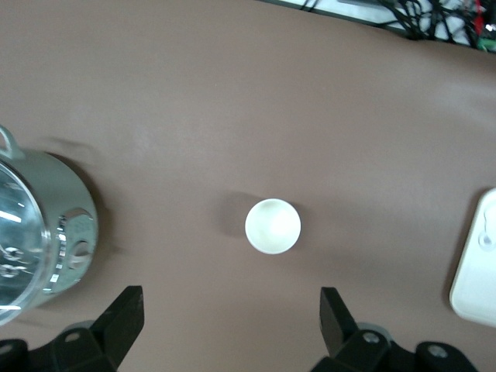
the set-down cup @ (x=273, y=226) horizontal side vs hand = Right.
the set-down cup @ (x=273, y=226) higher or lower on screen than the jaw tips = Higher.
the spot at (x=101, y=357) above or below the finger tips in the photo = Below.
